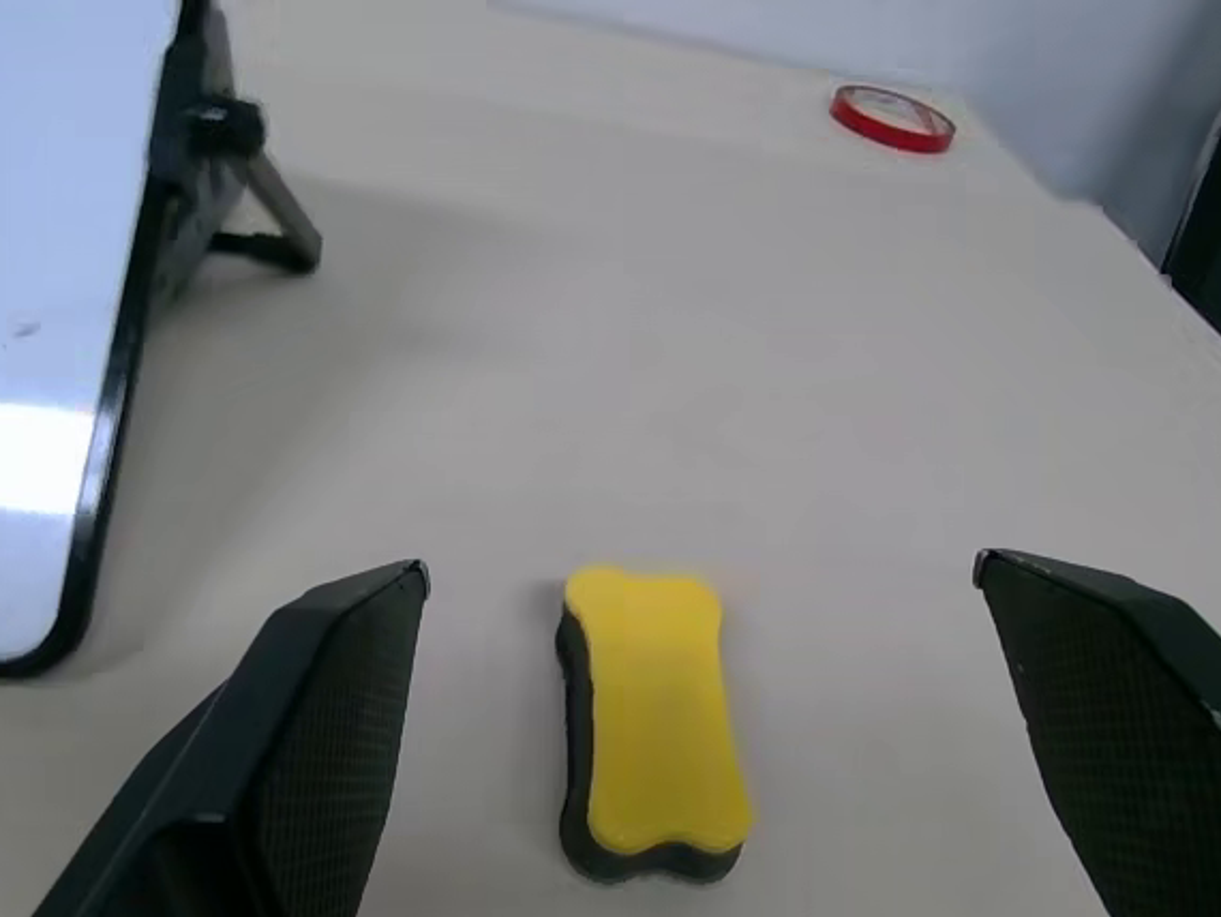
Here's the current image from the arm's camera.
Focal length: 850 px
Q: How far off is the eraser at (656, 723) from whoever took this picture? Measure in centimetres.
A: Estimated at 18.2 centimetres.
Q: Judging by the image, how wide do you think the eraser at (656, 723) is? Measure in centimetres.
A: The eraser at (656, 723): about 3.6 centimetres.
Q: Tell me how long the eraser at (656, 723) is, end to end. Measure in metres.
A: around 0.069 metres
